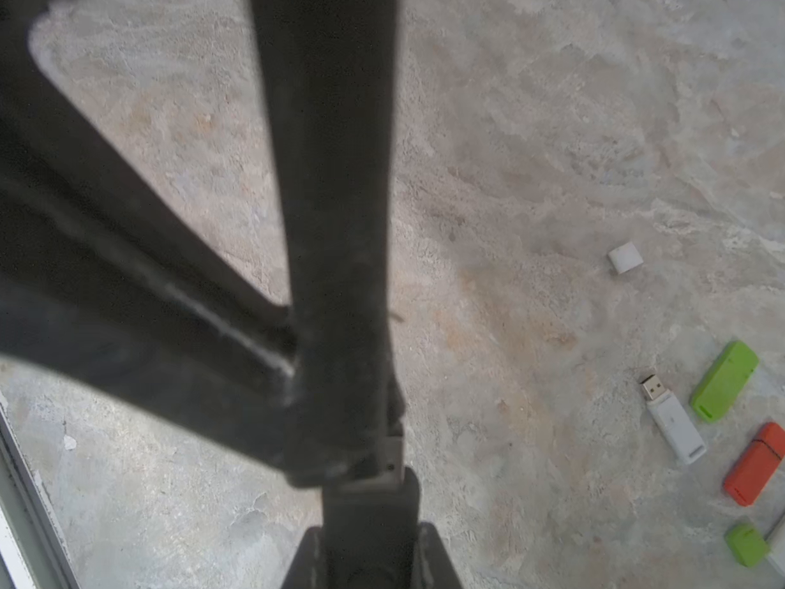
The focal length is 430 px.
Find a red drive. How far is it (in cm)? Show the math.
Position in the image: (770, 447)
Opposite edges: (734, 498), (782, 429)
Size in pixels = sqrt((782 - 734)^2 + (498 - 429)^2) = 84 px
Physical size ≈ 5.7 cm
Distance = focal length * physical size / size in pixels = 430 * 5.7 / 84 = 29.2 cm
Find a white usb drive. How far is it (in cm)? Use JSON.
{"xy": [668, 412], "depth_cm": 28.2}
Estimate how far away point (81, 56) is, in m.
0.308
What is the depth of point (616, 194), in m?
0.320
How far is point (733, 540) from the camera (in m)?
0.271
